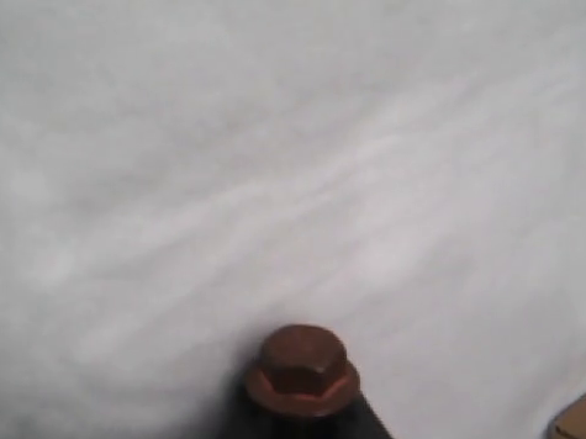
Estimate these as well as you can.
On screen, relative to the white cloth at [143, 184], is the rusty bolt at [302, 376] up or down?
=> Down.
Compared with the rusty bolt, is the white cloth at [143, 184] further right or left in the photo?
=> Left.
Is the rusty bolt slimmer than 3.7 centimeters?
=> Yes.
